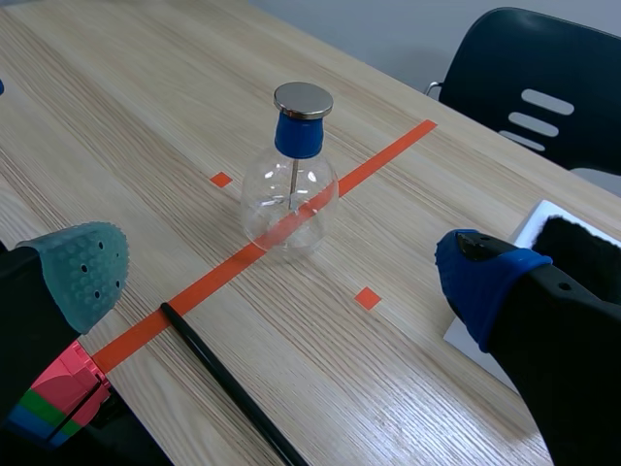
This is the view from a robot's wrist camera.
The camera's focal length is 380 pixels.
What depth would a depth sensor at the camera report for the surface at x=245, y=250, in inches?
Answer:
15.1in
What depth would a depth sensor at the camera report for the surface at x=441, y=405, in inches?
Answer:
12.2in
What depth would a depth sensor at the camera report for the bench at x=147, y=87, in inches?
Answer:
21.4in
